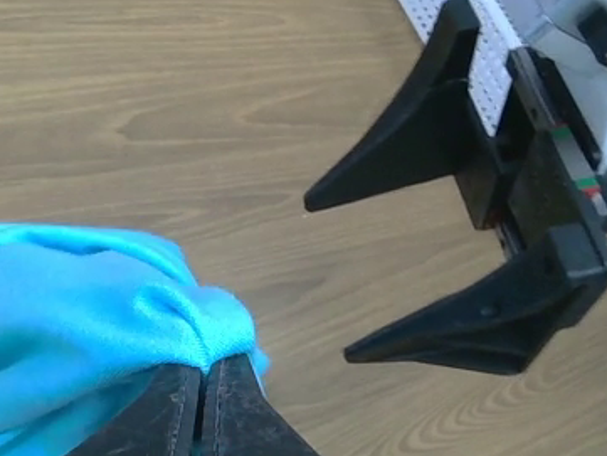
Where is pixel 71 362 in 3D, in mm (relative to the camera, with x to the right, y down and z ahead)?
(-47, 27, 127)

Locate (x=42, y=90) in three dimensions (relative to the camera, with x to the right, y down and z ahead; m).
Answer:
(-0.183, -0.097, 0.454)

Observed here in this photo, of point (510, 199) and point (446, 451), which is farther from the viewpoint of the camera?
point (446, 451)

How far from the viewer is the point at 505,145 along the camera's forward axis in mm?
294

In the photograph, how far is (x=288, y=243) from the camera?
0.504m

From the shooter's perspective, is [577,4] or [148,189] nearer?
[577,4]

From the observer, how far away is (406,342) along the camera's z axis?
0.284 meters

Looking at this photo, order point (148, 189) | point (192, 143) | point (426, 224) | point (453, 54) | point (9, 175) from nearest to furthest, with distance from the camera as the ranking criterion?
point (453, 54)
point (9, 175)
point (148, 189)
point (192, 143)
point (426, 224)

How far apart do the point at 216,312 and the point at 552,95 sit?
17.8cm

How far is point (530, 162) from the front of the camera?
0.264 m

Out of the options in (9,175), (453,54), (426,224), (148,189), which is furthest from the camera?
(426,224)

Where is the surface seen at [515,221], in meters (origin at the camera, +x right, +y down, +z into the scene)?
(0.093, -0.002, 0.304)

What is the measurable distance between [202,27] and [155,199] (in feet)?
0.572

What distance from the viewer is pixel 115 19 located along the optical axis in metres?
0.513

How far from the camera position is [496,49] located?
0.597 meters

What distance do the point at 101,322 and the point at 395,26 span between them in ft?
2.017

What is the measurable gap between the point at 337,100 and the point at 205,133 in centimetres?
14.3

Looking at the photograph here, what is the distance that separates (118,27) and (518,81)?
34.4cm

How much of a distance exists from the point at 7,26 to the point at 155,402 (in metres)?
0.442

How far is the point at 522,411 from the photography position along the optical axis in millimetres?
552

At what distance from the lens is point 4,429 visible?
0.455 feet

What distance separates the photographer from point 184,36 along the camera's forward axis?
0.540 m

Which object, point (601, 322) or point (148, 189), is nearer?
point (148, 189)
